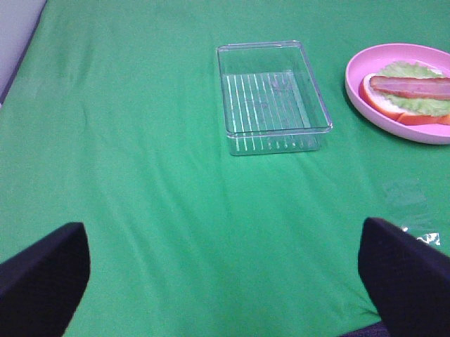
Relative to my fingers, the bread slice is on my right.
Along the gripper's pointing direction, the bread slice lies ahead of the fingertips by 38.5 cm.
